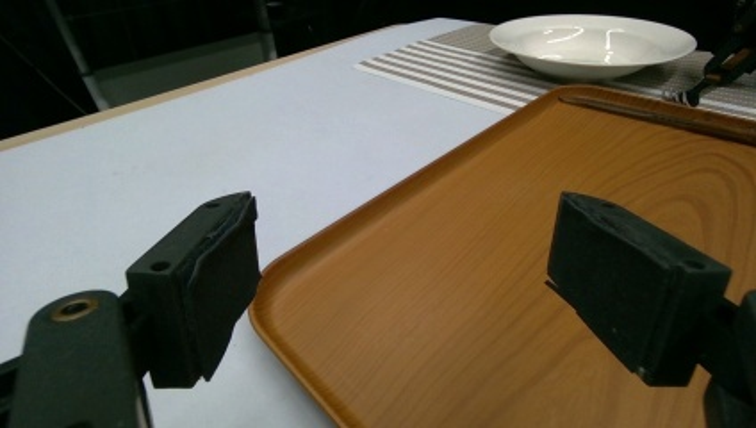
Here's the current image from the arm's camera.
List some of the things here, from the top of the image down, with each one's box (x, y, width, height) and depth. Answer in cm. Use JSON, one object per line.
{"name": "white plate", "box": [490, 14, 205, 66], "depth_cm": 49.7}
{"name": "striped placemat", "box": [357, 23, 399, 96], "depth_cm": 49.0}
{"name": "brown wooden tray", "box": [250, 87, 506, 341], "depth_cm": 19.8}

